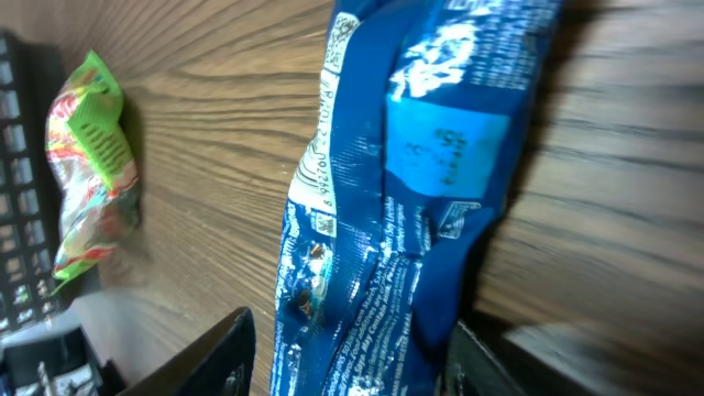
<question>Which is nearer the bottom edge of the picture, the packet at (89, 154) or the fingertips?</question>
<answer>The fingertips are nearer the bottom of the picture than the packet at (89, 154).</answer>
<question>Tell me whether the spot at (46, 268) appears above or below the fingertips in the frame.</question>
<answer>The spot at (46, 268) appears above the fingertips in the frame.</answer>
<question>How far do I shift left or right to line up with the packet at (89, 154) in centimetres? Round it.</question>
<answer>From here, 17 cm to the left.</answer>
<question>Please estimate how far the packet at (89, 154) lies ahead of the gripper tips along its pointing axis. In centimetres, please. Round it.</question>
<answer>15 cm or so.</answer>
